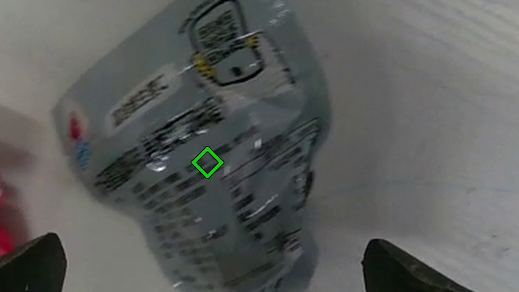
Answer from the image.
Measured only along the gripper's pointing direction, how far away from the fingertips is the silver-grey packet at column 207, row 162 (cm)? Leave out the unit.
1.6
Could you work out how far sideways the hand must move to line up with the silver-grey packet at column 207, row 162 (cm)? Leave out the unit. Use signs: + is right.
-0.1
